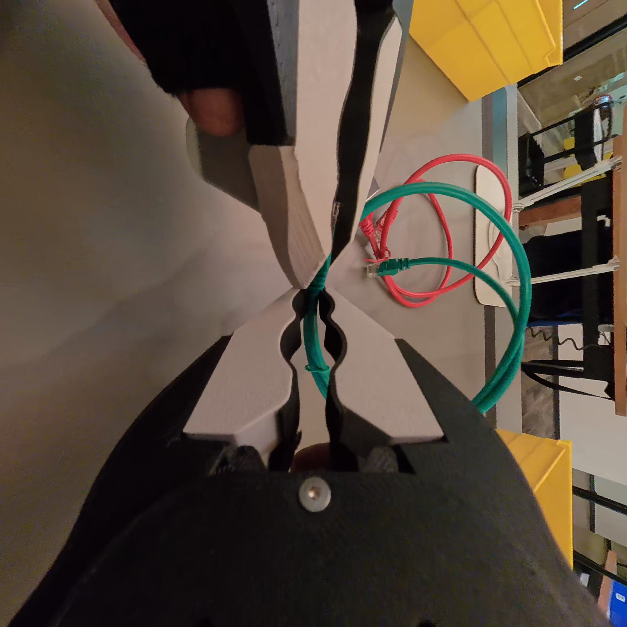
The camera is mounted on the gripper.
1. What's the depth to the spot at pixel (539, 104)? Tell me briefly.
Roughly 2.956 meters.
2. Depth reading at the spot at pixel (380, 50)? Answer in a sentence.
Its depth is about 0.085 meters.
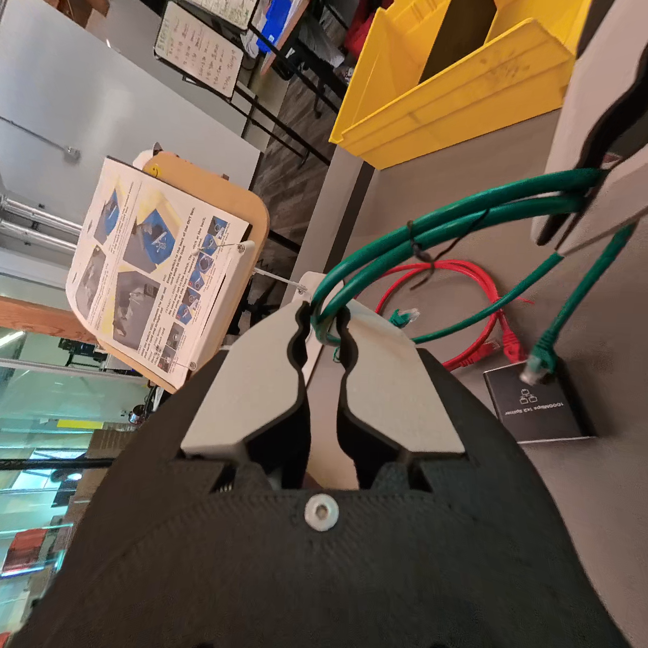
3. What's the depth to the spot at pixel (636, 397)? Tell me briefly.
Roughly 0.176 meters.
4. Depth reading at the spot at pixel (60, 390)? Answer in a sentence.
Its depth is about 4.091 meters.
